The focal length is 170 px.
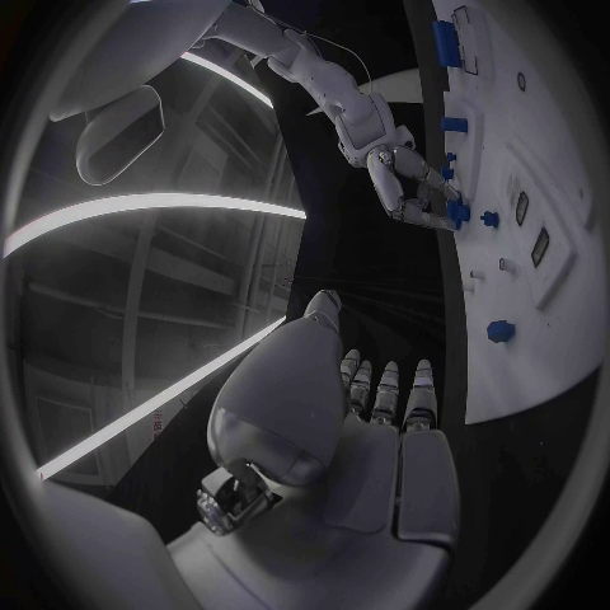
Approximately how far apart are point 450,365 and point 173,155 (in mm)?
2912

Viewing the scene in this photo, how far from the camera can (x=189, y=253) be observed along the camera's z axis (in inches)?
74.29

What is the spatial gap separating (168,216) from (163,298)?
79.2 cm

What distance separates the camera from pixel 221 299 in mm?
2240

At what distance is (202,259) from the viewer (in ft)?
6.625

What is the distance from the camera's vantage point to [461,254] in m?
0.189

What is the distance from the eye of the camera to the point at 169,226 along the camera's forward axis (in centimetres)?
164.2

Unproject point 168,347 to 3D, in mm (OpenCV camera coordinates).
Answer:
(-1832, 443, 1850)

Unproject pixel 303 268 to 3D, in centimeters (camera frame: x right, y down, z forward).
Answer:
(-3.5, -24.2, 142.0)

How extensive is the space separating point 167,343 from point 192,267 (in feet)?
2.988

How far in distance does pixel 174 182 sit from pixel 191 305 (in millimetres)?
1337

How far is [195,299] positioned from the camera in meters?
1.972

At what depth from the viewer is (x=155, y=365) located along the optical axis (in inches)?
67.87

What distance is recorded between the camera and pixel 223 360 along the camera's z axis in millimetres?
1441

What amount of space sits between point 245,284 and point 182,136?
6.374 ft

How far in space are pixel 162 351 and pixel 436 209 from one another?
2741mm

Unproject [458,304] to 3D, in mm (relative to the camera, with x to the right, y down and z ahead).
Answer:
(238, -2, 215)

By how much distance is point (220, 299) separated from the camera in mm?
2229
